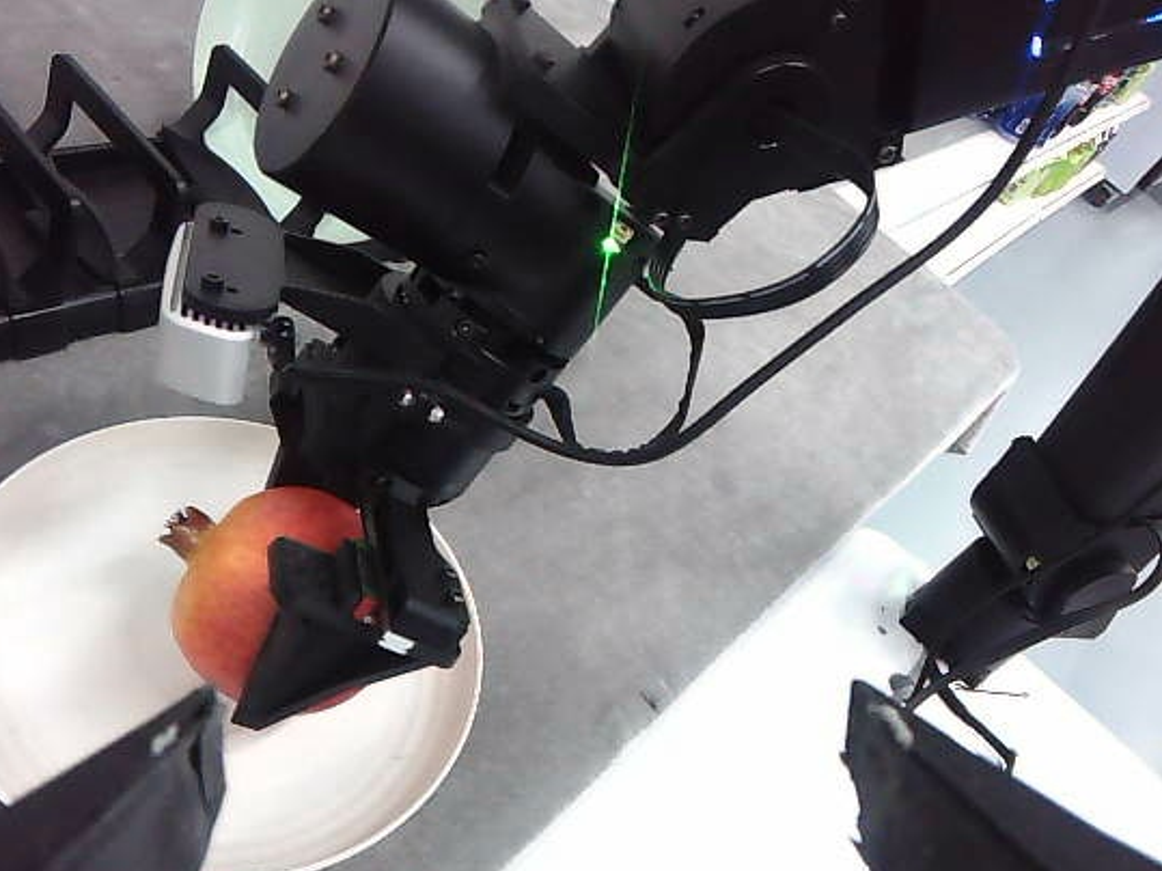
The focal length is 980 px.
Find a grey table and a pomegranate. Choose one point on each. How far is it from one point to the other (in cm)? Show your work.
Grey table: pixel (682, 548), depth: about 54.4 cm
Pomegranate: pixel (240, 589), depth: about 29.3 cm
Offset in the image plane: about 17.0 cm
Depth offset = 54.4 - 29.3 = 25.1 cm
Straight-line distance = sqrt(offset in the image plane^2 + depth offset^2) = sqrt(17.0^2 + 25.1^2) = 30.3 cm
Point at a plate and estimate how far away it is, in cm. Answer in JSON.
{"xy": [37, 613], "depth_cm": 36.6}
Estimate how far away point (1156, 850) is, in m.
0.539
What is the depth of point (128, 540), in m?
0.401
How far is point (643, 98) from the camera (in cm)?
24.5
